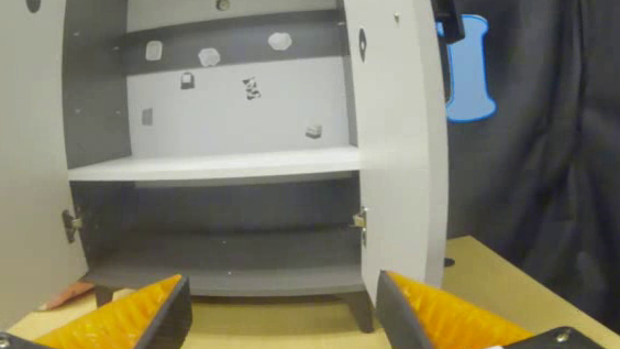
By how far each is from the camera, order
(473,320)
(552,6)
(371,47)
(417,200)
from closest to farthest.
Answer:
1. (473,320)
2. (417,200)
3. (371,47)
4. (552,6)

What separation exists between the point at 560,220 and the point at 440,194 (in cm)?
84.2

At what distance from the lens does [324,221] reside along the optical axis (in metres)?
0.73

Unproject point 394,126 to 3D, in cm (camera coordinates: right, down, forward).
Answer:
(6.8, -4.3, 27.6)

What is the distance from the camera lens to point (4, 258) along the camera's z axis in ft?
1.01

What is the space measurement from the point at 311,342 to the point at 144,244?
1.336 feet

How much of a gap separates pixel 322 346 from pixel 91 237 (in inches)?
16.62

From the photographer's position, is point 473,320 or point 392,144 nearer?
point 473,320

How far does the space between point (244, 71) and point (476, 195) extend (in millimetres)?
615

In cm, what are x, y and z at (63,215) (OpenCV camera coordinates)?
(-37.2, 8.3, 44.1)

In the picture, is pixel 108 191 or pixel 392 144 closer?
pixel 392 144

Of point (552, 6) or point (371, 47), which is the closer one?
point (371, 47)

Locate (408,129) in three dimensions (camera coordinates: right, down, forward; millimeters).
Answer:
(70, -35, 241)

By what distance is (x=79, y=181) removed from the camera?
0.49 m

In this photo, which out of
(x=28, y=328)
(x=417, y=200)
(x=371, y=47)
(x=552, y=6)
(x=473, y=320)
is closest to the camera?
(x=473, y=320)

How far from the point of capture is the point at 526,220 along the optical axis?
790mm

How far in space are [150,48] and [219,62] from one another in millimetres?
158

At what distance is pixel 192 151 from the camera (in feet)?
2.21

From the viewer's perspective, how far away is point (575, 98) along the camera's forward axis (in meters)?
0.69

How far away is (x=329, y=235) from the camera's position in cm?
71.3

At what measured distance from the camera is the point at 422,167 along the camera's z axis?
22.0cm

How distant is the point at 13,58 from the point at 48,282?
36.1 cm

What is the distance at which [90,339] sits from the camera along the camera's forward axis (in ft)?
0.29
